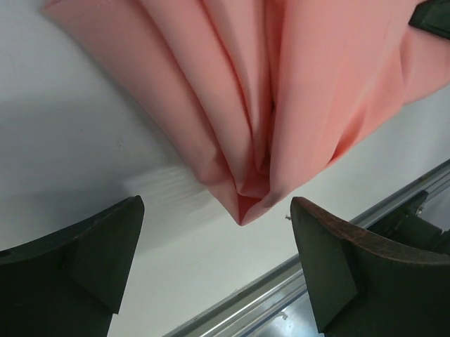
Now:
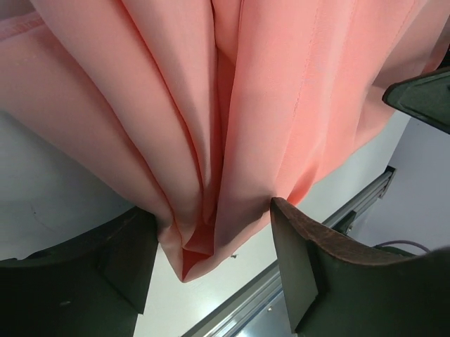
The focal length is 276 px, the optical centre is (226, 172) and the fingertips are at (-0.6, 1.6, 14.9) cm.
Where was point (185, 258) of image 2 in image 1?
[241, 202]
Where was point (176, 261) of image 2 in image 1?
[232, 206]
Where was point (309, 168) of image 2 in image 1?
[357, 113]
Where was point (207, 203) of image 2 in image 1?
[258, 150]
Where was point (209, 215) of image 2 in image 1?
[260, 161]
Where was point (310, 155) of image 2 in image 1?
[357, 101]
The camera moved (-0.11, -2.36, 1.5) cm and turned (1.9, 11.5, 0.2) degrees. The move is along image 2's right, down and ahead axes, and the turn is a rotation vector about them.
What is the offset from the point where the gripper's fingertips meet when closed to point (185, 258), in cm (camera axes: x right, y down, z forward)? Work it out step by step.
Same point in image 1: (241, 202)
Lens distortion: small
Without the rotation = (241, 202) rotated by (-1.9, -11.5, -0.2) degrees = (185, 212)
Disparity in y = 212 - 258 = -46 px
Pixels from centre = 212 - 172 = 40 px
Depth = (focal length * move down - pixels from centre * move ahead) / disparity = (276 * (-2.36) - 40 * 1.5) / (-46) = (-651.36 - 60) / (-46) = -711.36 / (-46) = 15.5 cm
Right of the camera = (x - centre x) * depth / focal length = (185 - 226) * 15.5 / 276 = -2.3 cm
Down from the camera = (y - centre y) * depth / focal length = (258 - 172) * 15.5 / 276 = 4.8 cm
From the fingertips = (right, down, depth) - fingertips = (-2.3, 4.8, 15.5) - (-0.6, 1.6, 14.9) = (-1.7, 3.2, 0.6) cm
Between the fingers? no
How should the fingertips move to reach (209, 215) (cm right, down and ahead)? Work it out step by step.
Same point in image 1: (260, 161)
Lens distortion: small
Without the rotation = (260, 161) rotated by (-1.9, -11.5, -0.2) degrees = (204, 170)
Disparity in y = 170 - 215 = -45 px
Pixels from centre = 170 - 172 = -2 px
Depth = (focal length * move down - pixels from centre * move ahead) / disparity = (276 * (-2.36) - (-2) * 1.5) / (-45) = (-651.36 - (-3)) / (-45) = -648.36 / (-45) = 14.4 cm
Right of the camera = (x - centre x) * depth / focal length = (209 - 226) * 14.4 / 276 = -0.9 cm
Down from the camera = (y - centre y) * depth / focal length = (215 - 172) * 14.4 / 276 = 2.2 cm
From the fingertips = (right, down, depth) - fingertips = (-0.9, 2.2, 14.4) - (-0.6, 1.6, 14.9) = (-0.3, 0.6, -0.5) cm
Between the fingers? yes
